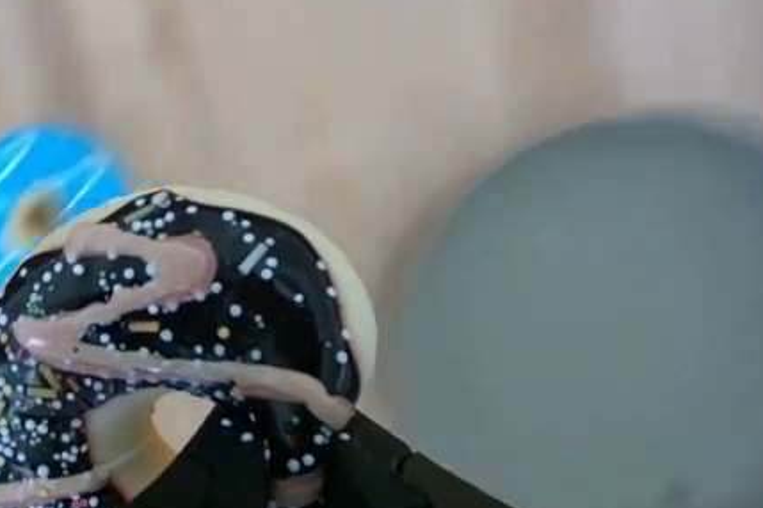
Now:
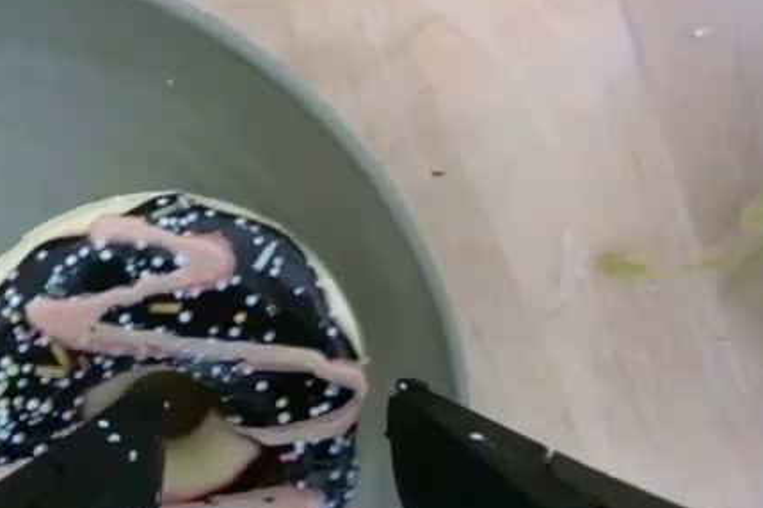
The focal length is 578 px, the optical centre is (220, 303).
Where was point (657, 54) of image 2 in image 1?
out of view
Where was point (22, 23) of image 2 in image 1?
[672, 135]
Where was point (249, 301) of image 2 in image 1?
moved
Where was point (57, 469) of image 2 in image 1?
on the gripper
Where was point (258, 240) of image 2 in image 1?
moved
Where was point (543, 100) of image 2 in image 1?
out of view
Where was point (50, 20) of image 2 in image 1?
[686, 137]
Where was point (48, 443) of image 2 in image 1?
on the gripper
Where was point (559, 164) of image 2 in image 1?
out of view
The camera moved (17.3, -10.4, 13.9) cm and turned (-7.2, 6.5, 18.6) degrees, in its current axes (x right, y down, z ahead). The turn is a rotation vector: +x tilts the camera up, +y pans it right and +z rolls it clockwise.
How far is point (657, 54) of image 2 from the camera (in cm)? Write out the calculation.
Same point in image 1: out of view, so can't triangulate
Estimated depth ≈ 13.0 cm
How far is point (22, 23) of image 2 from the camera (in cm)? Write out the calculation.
Same point in image 1: (672, 135)
Lens distortion: small
Without the rotation = (672, 135) rotated by (7.2, -6.5, -18.6) degrees = (513, -56)
Parallax in x = 513 - 22 = 491 px
Pixels from centre = 513 - 220 = 293 px
Depth = (focal length · move right - pixels from centre · move ahead) / parallax = (578 · 17.3 - 293 · 13.9) / 491 = (9999.4 - 4072.7) / 491 = 5926.7 / 491 = 12.1 cm
